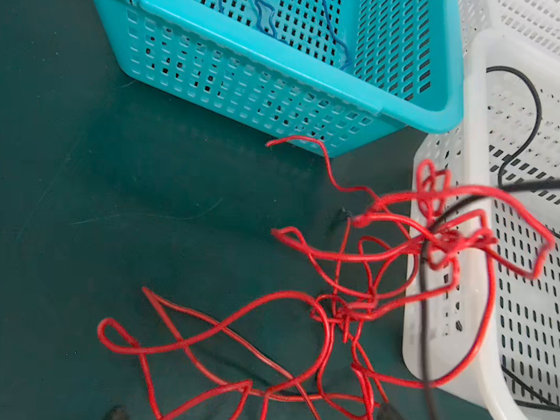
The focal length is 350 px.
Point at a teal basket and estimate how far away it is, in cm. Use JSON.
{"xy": [342, 90], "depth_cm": 19.6}
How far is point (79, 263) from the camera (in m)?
0.221
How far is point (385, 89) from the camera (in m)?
0.289
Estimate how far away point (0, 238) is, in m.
0.212
